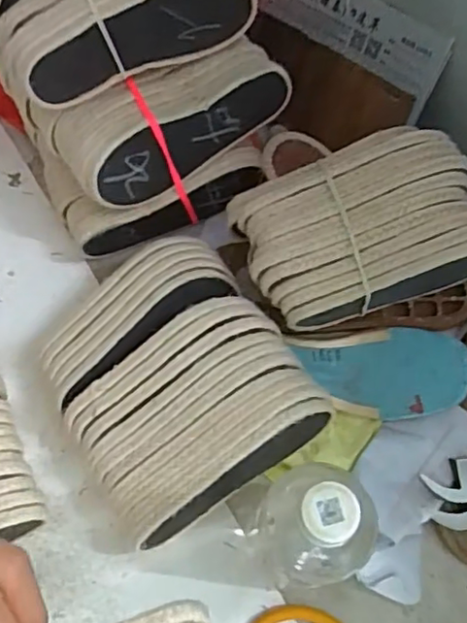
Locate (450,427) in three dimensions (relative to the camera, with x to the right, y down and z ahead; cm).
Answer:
(16.6, 8.9, 47.1)

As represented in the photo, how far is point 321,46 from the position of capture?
1.771ft

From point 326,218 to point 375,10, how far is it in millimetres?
193

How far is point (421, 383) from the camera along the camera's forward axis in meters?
0.47

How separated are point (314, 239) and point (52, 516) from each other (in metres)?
0.28

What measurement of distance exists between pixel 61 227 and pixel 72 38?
19.1cm

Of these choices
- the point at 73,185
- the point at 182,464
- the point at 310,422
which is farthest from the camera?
the point at 73,185

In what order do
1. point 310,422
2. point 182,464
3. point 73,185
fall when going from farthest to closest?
point 73,185 > point 310,422 > point 182,464

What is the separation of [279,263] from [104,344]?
5.70 inches

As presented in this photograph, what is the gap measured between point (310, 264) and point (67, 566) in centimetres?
28.3

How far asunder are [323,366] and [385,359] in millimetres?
49

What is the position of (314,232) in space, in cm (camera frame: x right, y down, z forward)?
(5.7, -5.6, 43.4)

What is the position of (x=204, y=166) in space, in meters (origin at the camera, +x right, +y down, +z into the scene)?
(-0.024, -0.118, 0.500)

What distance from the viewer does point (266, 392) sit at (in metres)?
0.42

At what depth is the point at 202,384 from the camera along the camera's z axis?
1.412 feet

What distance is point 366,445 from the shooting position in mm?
472

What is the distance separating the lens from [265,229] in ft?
1.48

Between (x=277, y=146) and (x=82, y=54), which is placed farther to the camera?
(x=277, y=146)

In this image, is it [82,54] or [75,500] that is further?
[75,500]

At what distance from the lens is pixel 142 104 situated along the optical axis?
45.7cm

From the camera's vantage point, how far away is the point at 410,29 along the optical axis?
0.48 m

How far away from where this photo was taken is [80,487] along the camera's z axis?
474 mm

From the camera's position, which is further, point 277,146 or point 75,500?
point 277,146
